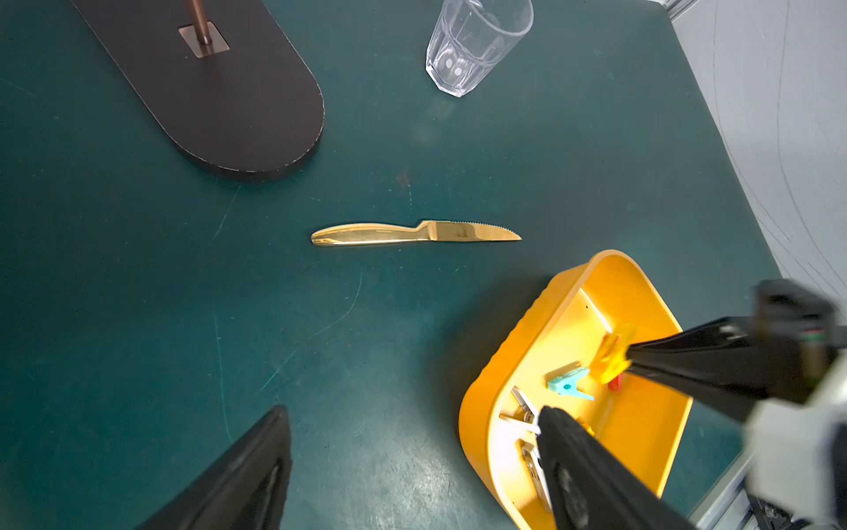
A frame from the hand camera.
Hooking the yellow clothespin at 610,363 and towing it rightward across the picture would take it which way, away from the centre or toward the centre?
Away from the centre.

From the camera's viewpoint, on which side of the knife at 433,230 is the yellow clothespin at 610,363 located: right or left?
Right.

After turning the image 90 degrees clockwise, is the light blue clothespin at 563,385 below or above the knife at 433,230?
Below.

